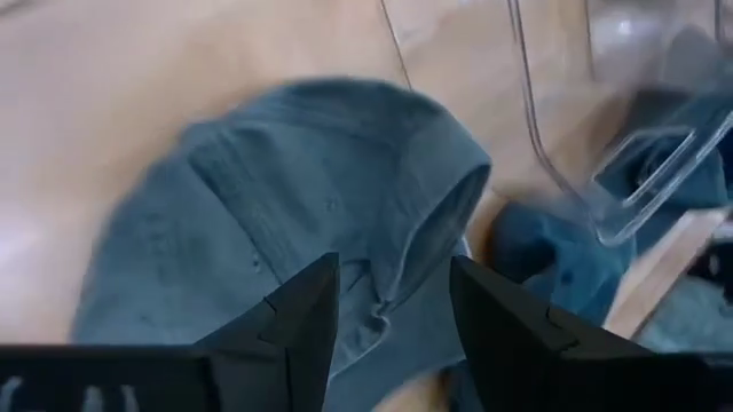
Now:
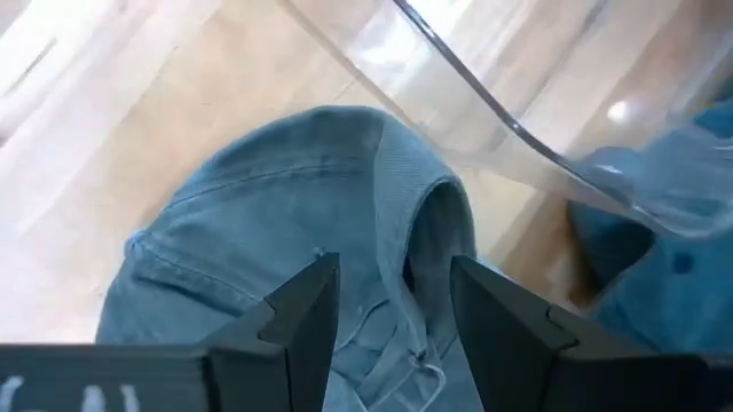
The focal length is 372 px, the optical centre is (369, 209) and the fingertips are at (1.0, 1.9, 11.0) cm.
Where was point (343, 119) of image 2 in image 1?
[401, 99]
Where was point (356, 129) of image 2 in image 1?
[404, 110]
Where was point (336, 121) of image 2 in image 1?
[392, 98]
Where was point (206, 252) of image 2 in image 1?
[252, 161]
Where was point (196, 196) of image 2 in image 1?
[266, 109]
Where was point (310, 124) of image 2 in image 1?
[372, 91]
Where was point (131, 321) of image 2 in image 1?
[165, 197]
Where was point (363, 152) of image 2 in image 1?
[399, 130]
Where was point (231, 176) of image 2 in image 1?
[296, 106]
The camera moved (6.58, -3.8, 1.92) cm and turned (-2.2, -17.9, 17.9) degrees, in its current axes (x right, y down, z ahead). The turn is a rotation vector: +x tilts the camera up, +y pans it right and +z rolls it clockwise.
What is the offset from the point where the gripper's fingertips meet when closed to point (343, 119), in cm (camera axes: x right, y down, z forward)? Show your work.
Match in image 1: (401, 99)
Lens distortion: small
Without the rotation = (401, 99) rotated by (2.2, 17.9, -17.9) degrees = (482, 52)
Disparity in x = 482 - 343 = 139 px
Pixels from centre = 482 - 369 = 113 px
Depth = (focal length * move right - pixels from centre * move ahead) / disparity = (372 * 6.58 - 113 * 1.92) / 139 = (2447.76 - 216.96) / 139 = 2230.8 / 139 = 16.0 cm
Right of the camera = (x - centre x) * depth / focal length = (343 - 369) * 16.0 / 372 = -1.1 cm
Down from the camera = (y - centre y) * depth / focal length = (119 - 209) * 16.0 / 372 = -3.9 cm
Offset = (right, down, depth) - fingertips = (-1.1, -3.9, 16.0) - (1.0, 1.9, 11.0) = (-2.1, -5.8, 5.0) cm
Is that point where the fingertips would close? no
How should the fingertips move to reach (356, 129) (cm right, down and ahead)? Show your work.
Match in image 1: (404, 110)
Lens distortion: small
Without the rotation = (404, 110) rotated by (2.2, 17.9, -17.9) degrees = (489, 62)
Disparity in x = 489 - 356 = 133 px
Pixels from centre = 489 - 369 = 120 px
Depth = (focal length * move right - pixels from centre * move ahead) / disparity = (372 * 6.58 - 120 * 1.92) / 133 = (2447.76 - 230.4) / 133 = 2217.36 / 133 = 16.7 cm
Right of the camera = (x - centre x) * depth / focal length = (356 - 369) * 16.7 / 372 = -0.6 cm
Down from the camera = (y - centre y) * depth / focal length = (129 - 209) * 16.7 / 372 = -3.6 cm
Offset = (right, down, depth) - fingertips = (-0.6, -3.6, 16.7) - (1.0, 1.9, 11.0) = (-1.6, -5.5, 5.7) cm
Is that point where the fingertips would close? no
